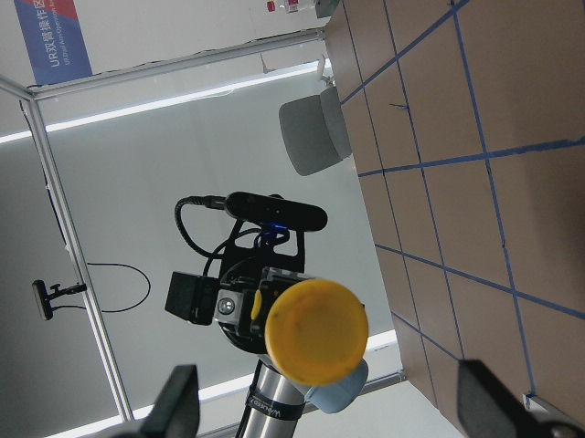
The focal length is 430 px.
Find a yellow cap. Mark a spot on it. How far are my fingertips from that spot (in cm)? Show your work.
Where the fingertips would meet: at (325, 371), depth ≈ 16.0 cm
Yellow cap: at (315, 333), depth ≈ 15.7 cm
Ahead = object depth − fingertip depth = 15.7 − 16.0 = -0.3 cm
Right of the fingertips ≈ -0.4 cm
Down from the fingertips ≈ -1.5 cm
Total distance = √(ahead² + right² + down²) = √((-0.3)² + (-0.4)² + (-1.5)²) = 1.6 cm
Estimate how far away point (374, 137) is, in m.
1.17
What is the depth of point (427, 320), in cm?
115.4
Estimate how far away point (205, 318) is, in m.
0.25
